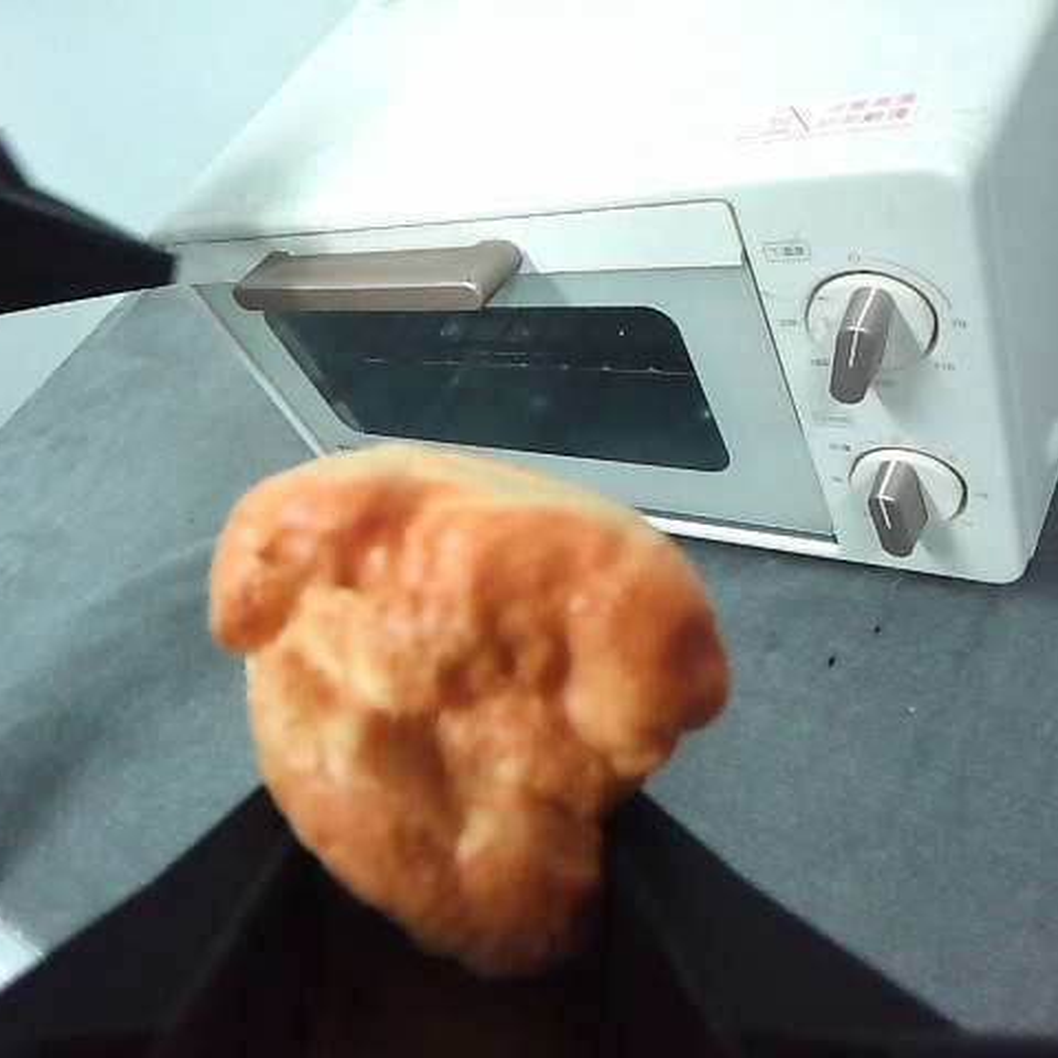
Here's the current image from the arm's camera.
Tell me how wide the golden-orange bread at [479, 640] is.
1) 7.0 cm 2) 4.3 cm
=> 2
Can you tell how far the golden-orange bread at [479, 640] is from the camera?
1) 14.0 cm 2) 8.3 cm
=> 2
